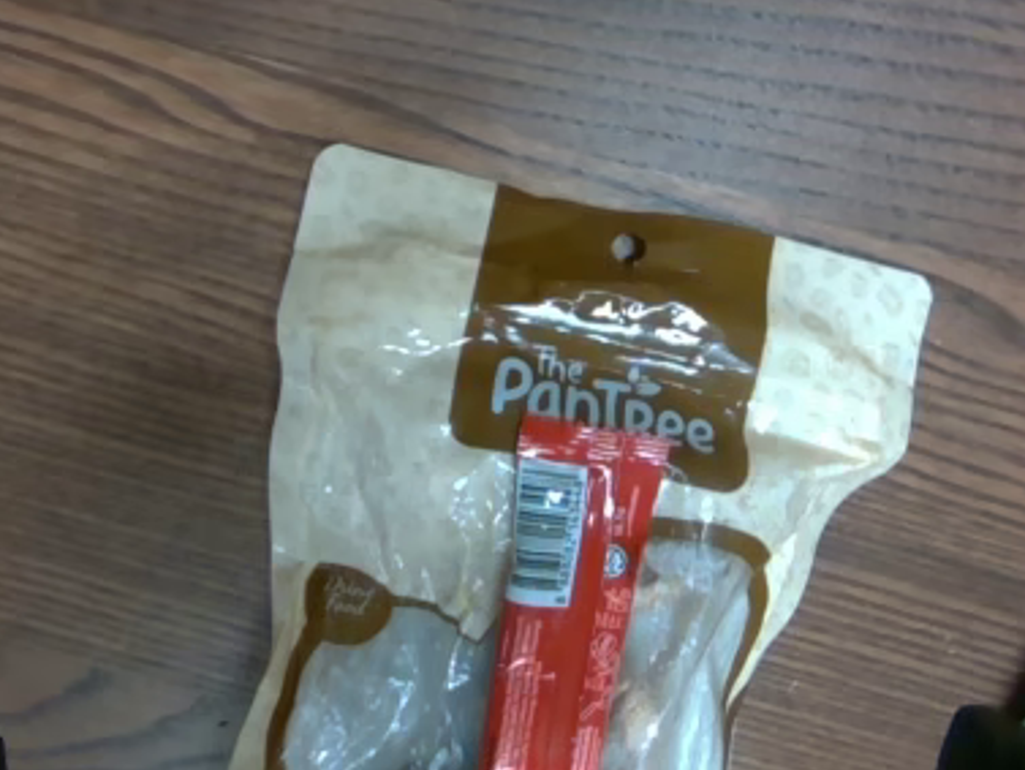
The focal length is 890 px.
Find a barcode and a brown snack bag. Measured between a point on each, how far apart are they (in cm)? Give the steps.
Barcode: pixel (550, 482), depth: about 19.6 cm
Brown snack bag: pixel (490, 303), depth: about 20.2 cm
Gap in the image plane: about 4.3 cm
Depth gap = 20.2 - 19.6 = 0.6 cm
Total distance = sqrt(gap in the image plane^2 + depth gap^2) = sqrt(4.3^2 + 0.6^2) = 4.3 cm
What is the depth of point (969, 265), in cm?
21.8
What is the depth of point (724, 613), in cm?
21.7
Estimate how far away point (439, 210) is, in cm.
21.0
